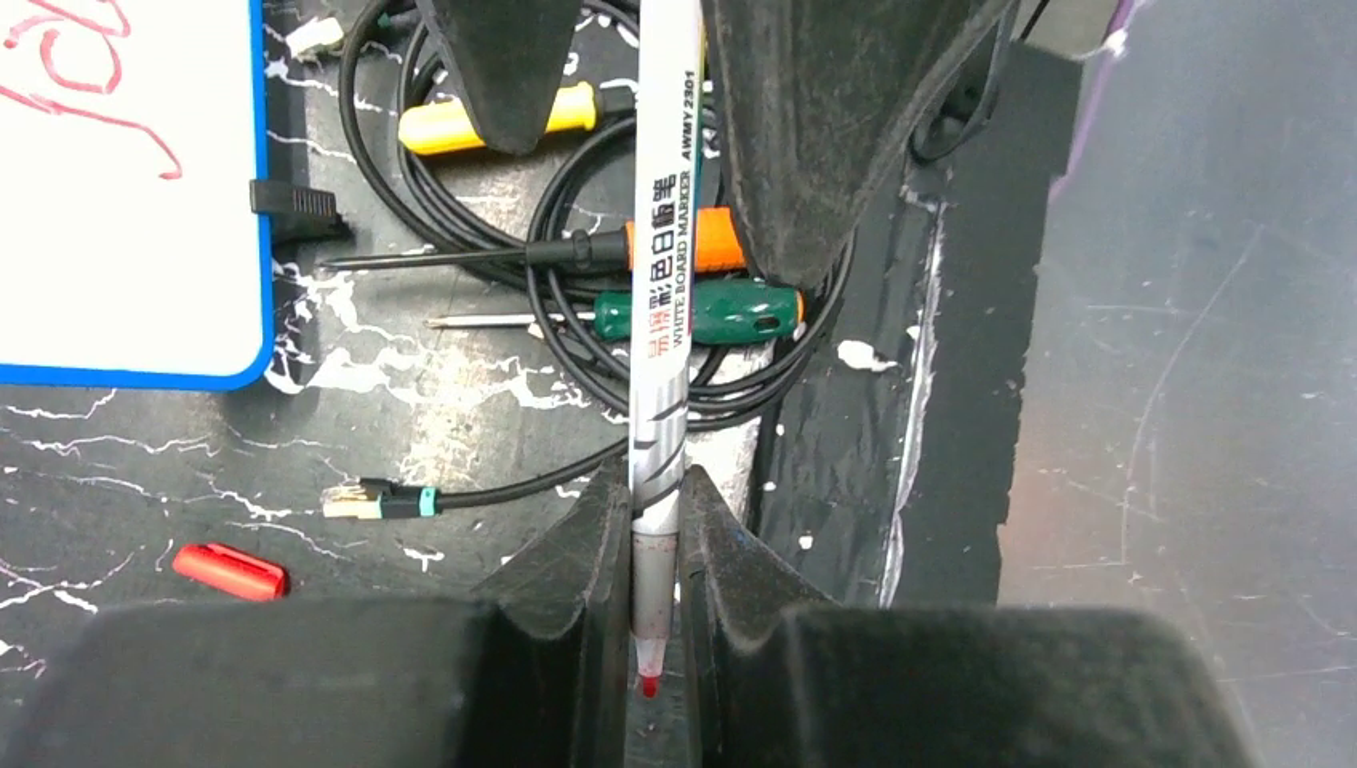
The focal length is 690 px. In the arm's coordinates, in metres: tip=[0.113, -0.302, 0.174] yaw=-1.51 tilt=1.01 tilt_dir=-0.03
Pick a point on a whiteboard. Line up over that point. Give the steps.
Whiteboard: pixel (133, 252)
Spot straight below the gripper: (606, 477)
Offset right in the picture ≈ -0.165 m
Offset up in the picture ≈ 0.073 m
Picture right, in the arm's axes = (cos(yaw), sin(yaw)) = (cos(-1.51), sin(-1.51)) = (0.061, -0.998)
Picture up, in the arm's axes = (-sin(yaw), cos(yaw)) = (0.998, 0.061)
Move = offset right × picture right + offset up × picture up = -0.165 × (0.061, -0.998) + 0.073 × (0.998, 0.061) = (0.063, 0.169) m
Target = tip + move = (0.113, -0.302) + (0.063, 0.169) = (0.176, -0.133) m
Length of the move = √(0.063² + 0.169²) = 0.180 m
Lined up before the move (within 0.02 m)? 0.180 ≥ 0.02, so no
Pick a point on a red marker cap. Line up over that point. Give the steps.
Red marker cap: pixel (213, 564)
Spot straight below the gripper: (606, 477)
Offset right in the picture ≈ -0.155 m
Offset up in the picture ≈ -0.036 m
Picture right, in the arm's axes = (cos(yaw), sin(yaw)) = (cos(-1.51), sin(-1.51)) = (0.061, -0.998)
Picture up, in the arm's axes = (-sin(yaw), cos(yaw)) = (0.998, 0.061)
Move = offset right × picture right + offset up × picture up = -0.155 × (0.061, -0.998) + (-0.036) × (0.998, 0.061) = (-0.045, 0.152) m
Target = tip + move = (0.113, -0.302) + (-0.045, 0.152) = (0.068, -0.150) m
Length of the move = √((-0.045)² + 0.152²) = 0.159 m
Lined up before the move (within 0.02 m)? 0.159 ≥ 0.02, so no
